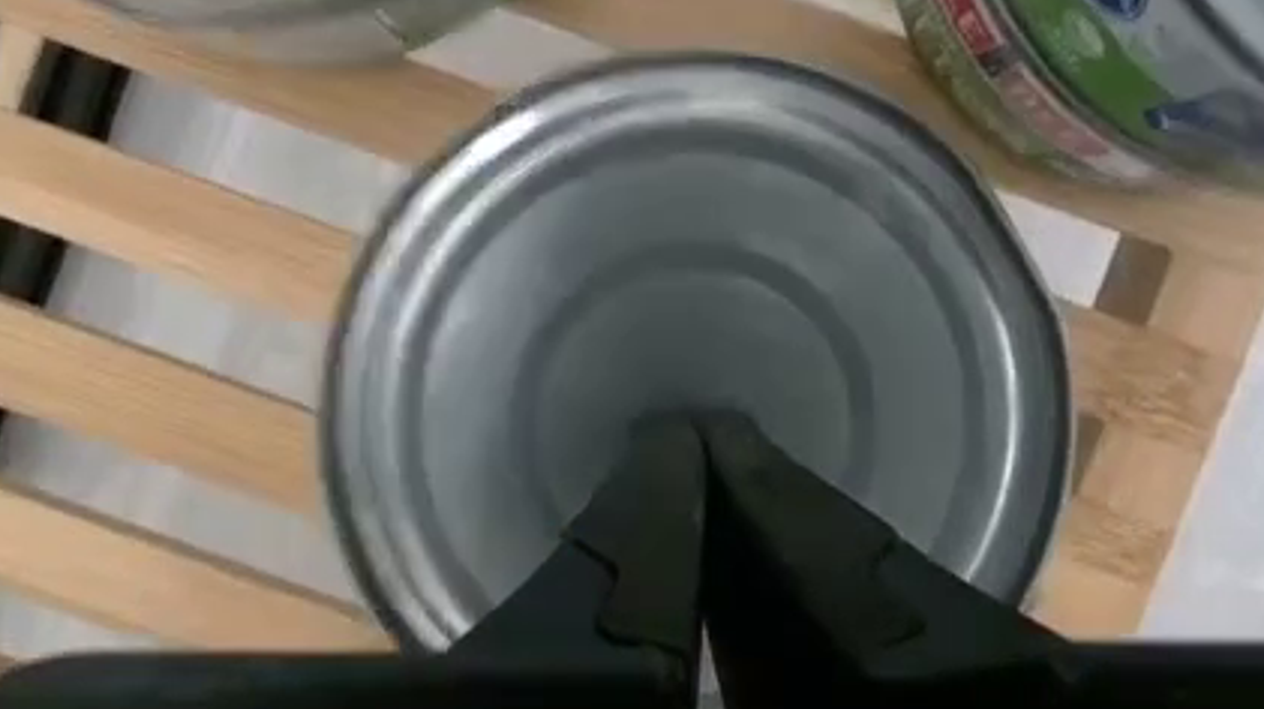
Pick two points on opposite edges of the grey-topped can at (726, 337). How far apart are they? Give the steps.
True size ≈ 9.5 cm
Opposite edges: (327, 369), (1055, 312)
Apparent size = √((1055 − 327)² + (369 − 312)²) = 730 px
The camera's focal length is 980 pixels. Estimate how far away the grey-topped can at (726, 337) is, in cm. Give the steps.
Depth = focal length × true size ÷ apparent size = 980 × 9.5 ÷ 730 = 12.8 cm
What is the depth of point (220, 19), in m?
0.111
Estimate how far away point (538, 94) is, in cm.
12.3
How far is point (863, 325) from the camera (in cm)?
12.7
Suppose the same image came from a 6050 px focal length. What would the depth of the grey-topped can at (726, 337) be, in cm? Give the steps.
Depth = focal length × true size ÷ apparent size = 6050 × 9.5 ÷ 730 = 78.7 cm
